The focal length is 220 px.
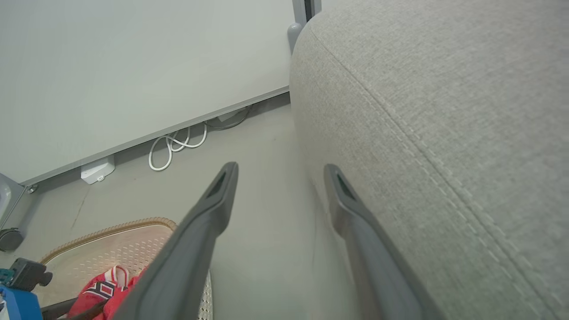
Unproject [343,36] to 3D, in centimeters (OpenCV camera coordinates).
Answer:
(6.1, -12.5, 21.8)

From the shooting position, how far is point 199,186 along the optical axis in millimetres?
583

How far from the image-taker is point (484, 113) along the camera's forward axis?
0.111 meters

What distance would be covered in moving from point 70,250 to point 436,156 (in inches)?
20.53

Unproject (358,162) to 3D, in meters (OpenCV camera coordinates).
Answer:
(0.057, 0.003, 0.165)

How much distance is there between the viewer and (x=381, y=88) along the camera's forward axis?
0.158 m

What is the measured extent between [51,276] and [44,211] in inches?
18.13

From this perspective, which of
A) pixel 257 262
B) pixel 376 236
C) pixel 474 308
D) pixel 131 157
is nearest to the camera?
pixel 376 236

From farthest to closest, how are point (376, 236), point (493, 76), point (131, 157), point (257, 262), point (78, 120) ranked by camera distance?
point (131, 157)
point (78, 120)
point (257, 262)
point (493, 76)
point (376, 236)

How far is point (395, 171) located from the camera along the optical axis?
0.133 m

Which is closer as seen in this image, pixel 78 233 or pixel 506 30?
pixel 506 30

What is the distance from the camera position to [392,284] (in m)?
0.055

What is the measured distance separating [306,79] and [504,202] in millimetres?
212

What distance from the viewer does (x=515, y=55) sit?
12.0 centimetres

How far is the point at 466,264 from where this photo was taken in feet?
0.310

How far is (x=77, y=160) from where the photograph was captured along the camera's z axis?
63.0cm

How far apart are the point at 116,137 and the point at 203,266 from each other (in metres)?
0.718

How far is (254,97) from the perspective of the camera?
2.156 ft

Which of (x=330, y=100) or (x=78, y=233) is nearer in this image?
(x=330, y=100)

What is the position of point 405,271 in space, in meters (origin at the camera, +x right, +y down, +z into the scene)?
(0.034, 0.031, 0.059)

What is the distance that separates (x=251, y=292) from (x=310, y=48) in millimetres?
413

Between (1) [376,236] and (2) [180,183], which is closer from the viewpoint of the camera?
(1) [376,236]

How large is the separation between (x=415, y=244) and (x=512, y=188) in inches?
2.05
